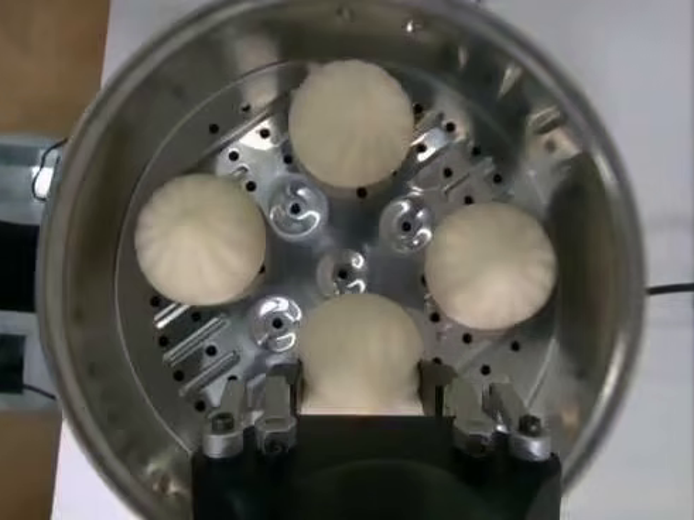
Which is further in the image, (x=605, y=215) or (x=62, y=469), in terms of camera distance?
(x=62, y=469)

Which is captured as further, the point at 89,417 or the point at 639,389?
the point at 639,389

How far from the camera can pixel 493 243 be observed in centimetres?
24.8

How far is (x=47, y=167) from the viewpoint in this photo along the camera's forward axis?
3.146 ft

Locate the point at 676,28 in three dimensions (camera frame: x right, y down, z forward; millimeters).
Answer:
(337, -236, 477)

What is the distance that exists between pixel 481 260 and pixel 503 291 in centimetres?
2.1

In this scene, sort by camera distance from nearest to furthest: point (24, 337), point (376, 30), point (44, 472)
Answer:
point (376, 30), point (24, 337), point (44, 472)

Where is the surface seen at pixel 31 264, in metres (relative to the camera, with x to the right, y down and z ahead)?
(-0.593, 0.009, 0.854)

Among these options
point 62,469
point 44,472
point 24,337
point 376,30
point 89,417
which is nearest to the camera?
point 89,417

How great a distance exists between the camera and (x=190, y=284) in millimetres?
254

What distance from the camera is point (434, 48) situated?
0.266 meters

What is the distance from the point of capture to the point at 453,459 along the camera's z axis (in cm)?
14.3

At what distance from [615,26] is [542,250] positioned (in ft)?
1.191

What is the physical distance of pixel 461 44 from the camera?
25.1cm

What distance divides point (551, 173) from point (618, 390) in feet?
0.397

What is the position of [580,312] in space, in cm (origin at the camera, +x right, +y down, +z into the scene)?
(13.1, 3.0, 26.0)

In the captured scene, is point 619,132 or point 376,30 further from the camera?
point 619,132

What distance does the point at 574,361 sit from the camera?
254mm

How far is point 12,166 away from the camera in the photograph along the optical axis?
96.9 cm

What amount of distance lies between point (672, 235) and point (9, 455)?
140.9cm

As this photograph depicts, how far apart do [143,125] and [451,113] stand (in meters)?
0.190

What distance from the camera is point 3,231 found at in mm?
816

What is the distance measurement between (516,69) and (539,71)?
1.3 centimetres
